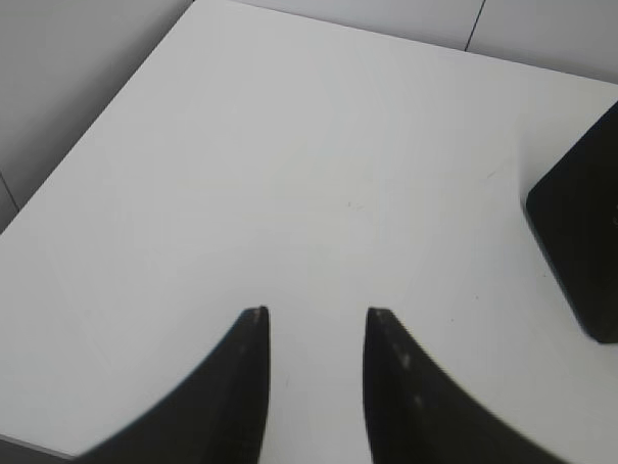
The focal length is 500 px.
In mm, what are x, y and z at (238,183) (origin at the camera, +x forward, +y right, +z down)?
(443, -62, -43)

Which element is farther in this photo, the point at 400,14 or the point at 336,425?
the point at 400,14

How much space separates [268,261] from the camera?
1.302 ft

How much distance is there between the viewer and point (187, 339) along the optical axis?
350 mm

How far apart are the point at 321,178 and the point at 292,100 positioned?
11.3 centimetres

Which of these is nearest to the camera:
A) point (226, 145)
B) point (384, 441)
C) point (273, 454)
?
point (384, 441)

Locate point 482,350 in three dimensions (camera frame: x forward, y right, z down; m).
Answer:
(0.381, 0.129, 0.088)

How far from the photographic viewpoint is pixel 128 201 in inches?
16.04

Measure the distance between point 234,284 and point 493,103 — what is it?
373 mm

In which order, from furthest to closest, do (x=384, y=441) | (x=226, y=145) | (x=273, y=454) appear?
(x=226, y=145)
(x=273, y=454)
(x=384, y=441)

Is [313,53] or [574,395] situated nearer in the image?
[574,395]

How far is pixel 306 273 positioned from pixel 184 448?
0.330m

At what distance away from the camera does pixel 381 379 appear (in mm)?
99

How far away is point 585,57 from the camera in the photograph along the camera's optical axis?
61.5 centimetres

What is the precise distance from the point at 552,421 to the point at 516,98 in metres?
0.370

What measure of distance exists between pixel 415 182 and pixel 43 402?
344 millimetres

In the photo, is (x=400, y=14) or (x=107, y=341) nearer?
(x=107, y=341)

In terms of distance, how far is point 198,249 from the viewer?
39.3 centimetres

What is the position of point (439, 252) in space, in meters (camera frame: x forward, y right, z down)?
(0.431, 0.112, 0.018)

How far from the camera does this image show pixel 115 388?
31.9cm

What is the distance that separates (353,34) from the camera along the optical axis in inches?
24.49

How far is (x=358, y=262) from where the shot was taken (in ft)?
1.349

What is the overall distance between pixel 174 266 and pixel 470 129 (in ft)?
1.122
